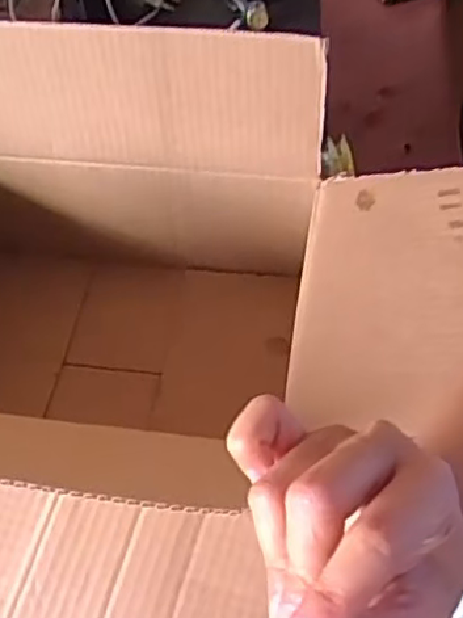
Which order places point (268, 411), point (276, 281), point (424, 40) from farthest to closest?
1. point (424, 40)
2. point (276, 281)
3. point (268, 411)

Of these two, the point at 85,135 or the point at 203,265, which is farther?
the point at 203,265

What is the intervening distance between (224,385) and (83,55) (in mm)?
286

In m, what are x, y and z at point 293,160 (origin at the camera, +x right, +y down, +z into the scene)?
(0.048, -0.116, 0.627)

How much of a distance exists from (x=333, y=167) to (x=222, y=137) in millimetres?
151

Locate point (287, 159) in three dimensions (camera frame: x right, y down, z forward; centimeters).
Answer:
(4.4, -11.7, 62.7)

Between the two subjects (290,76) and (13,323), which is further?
(13,323)

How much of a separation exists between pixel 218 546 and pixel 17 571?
12.2 centimetres

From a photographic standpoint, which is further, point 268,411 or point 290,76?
point 290,76

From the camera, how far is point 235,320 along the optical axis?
71.2 centimetres

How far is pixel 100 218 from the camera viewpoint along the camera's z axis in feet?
2.356

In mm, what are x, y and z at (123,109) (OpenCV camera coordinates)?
(-84, -154, 622)

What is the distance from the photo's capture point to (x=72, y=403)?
2.230ft

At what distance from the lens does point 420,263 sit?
1.819 ft

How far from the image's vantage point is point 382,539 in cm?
20.7

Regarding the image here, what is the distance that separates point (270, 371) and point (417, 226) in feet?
0.604

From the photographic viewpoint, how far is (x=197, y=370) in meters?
0.689

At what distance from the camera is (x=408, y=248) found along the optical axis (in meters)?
0.567

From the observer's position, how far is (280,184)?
0.647 meters

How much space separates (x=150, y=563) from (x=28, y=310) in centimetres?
37.8

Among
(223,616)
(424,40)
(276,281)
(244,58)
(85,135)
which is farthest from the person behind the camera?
(424,40)

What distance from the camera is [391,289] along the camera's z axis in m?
0.547

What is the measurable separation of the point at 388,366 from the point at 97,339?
0.305 metres
